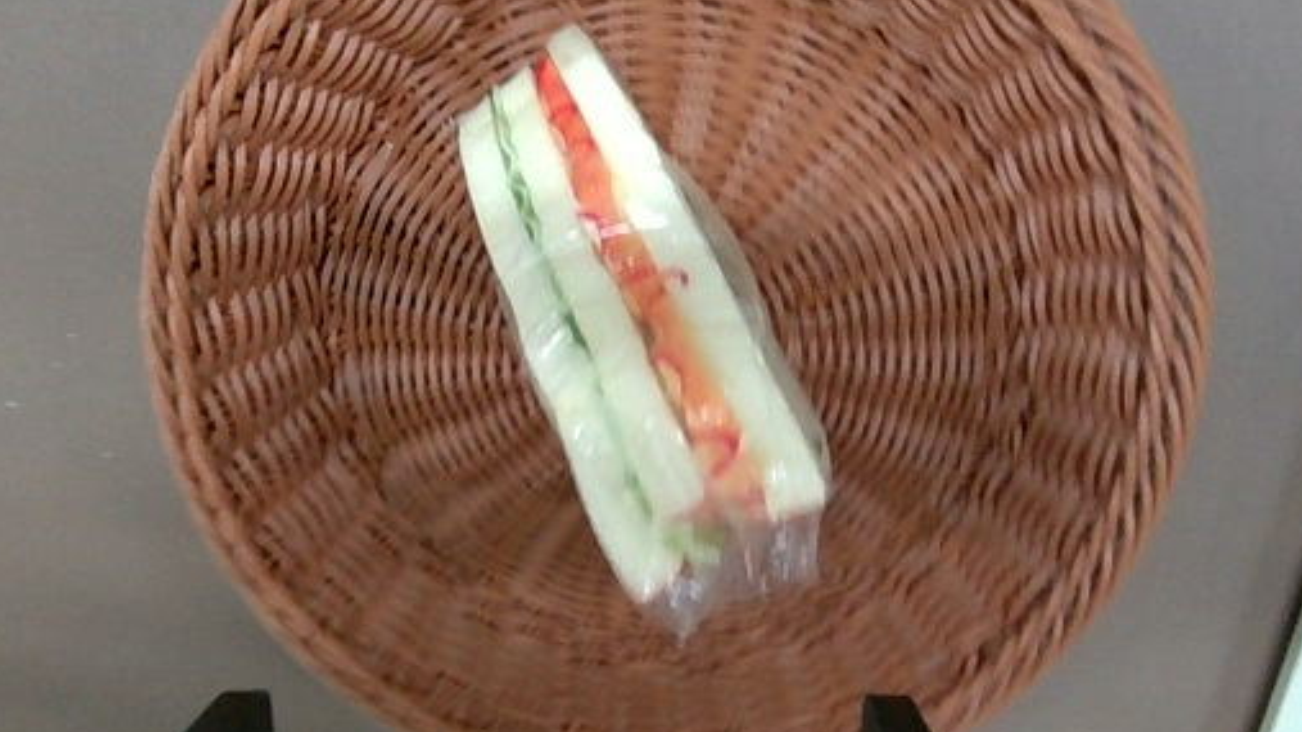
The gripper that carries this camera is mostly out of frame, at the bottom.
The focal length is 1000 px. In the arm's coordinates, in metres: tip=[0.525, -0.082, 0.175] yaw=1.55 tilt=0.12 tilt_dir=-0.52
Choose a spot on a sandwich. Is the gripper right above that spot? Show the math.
Sandwich: pixel (638, 366)
Going straight down, the gripper lands at: (603, 576)
Offset right in the picture ≈ 0.007 m
Offset up in the picture ≈ 0.041 m
Picture right, in the arm's axes = (cos(yaw), sin(yaw)) = (cos(1.55), sin(1.55)) = (0.021, 1.000)
Picture up, in the arm's axes = (-sin(yaw), cos(yaw)) = (-1.000, 0.021)
Move = offset right × picture right + offset up × picture up = 0.007 × (0.021, 1.000) + 0.041 × (-1.000, 0.021) = (-0.041, 0.008) m
Goal = tip + move = (0.525, -0.082) + (-0.041, 0.008) = (0.484, -0.074) m
Distance to move = √((-0.041)² + 0.008²) = 0.042 m
Lined up (within 0.02 m)? 0.042 ≥ 0.02, so no
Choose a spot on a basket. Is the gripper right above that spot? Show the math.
Basket: pixel (979, 273)
Going straight down, the gripper lands at: (603, 576)
Offset right in the picture ≈ 0.105 m
Offset up in the picture ≈ 0.047 m
Picture right, in the arm's axes = (cos(yaw), sin(yaw)) = (cos(1.55), sin(1.55)) = (0.021, 1.000)
Picture up, in the arm's axes = (-sin(yaw), cos(yaw)) = (-1.000, 0.021)
Move = offset right × picture right + offset up × picture up = 0.105 × (0.021, 1.000) + 0.047 × (-1.000, 0.021) = (-0.045, 0.106) m
Goal = tip + move = (0.525, -0.082) + (-0.045, 0.106) = (0.480, 0.024) m
Distance to move = √((-0.045)² + 0.106²) = 0.115 m
Lined up (within 0.02 m)? 0.115 ≥ 0.02, so no
